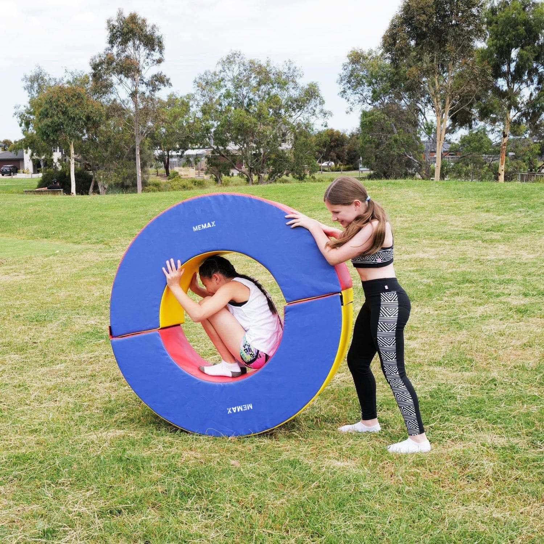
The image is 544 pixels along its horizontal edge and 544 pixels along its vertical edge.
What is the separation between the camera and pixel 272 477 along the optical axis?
2945 millimetres

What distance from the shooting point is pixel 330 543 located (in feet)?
7.94

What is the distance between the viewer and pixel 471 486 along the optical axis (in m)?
2.85

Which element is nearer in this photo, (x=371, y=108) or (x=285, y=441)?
(x=285, y=441)

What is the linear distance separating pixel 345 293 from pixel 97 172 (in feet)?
136

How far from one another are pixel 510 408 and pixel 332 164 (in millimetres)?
65183

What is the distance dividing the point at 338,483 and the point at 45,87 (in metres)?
52.5

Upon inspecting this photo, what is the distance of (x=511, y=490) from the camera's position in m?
2.81

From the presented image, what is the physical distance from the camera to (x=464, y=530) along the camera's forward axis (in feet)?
8.15

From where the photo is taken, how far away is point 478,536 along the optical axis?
2.45 meters

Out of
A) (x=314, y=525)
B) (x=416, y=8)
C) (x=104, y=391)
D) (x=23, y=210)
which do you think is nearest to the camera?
(x=314, y=525)

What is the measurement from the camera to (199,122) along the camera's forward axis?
38.2 m

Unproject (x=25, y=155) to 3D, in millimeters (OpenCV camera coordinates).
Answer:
(-33404, -15779, 76062)

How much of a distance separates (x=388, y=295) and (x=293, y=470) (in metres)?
1.10

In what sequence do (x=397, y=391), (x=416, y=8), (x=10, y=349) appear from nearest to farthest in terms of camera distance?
(x=397, y=391) < (x=10, y=349) < (x=416, y=8)

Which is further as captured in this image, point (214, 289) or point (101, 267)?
point (101, 267)

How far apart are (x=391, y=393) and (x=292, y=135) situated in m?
36.5

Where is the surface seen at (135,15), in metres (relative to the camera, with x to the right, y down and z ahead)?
(-9.12, -17.10, 37.34)

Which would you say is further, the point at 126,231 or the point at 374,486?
the point at 126,231

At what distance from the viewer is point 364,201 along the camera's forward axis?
3227mm

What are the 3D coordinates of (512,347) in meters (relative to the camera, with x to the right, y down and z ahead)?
(2.16, 0.68, 5.03)

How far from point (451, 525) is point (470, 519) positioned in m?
0.11

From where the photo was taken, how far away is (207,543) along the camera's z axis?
7.97 ft
